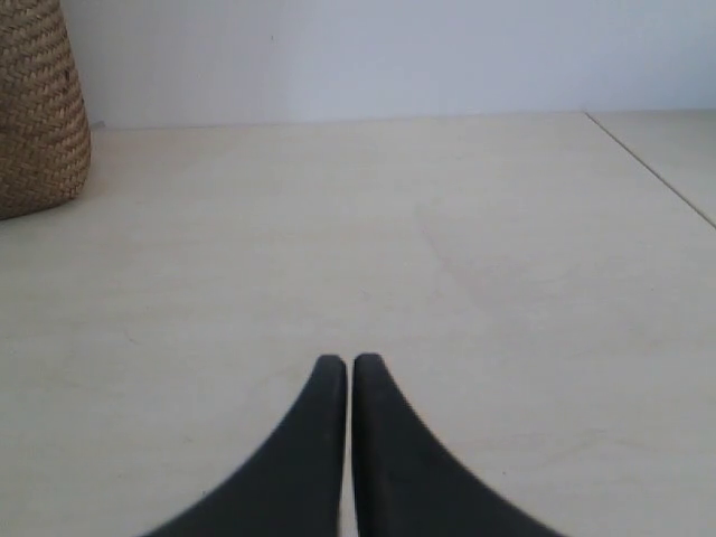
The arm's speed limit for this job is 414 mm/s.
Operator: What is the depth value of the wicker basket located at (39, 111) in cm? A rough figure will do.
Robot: The depth is 46 centimeters.
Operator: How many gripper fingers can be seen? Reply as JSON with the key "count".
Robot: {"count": 2}
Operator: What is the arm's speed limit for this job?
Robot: 414 mm/s
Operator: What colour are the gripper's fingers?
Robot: Black
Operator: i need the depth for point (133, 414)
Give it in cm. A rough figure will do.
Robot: It's about 32 centimeters away.
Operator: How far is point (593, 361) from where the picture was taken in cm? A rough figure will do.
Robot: 36 centimeters or so.
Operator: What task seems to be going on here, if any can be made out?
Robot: No clear task; gripper over a mostly empty surface
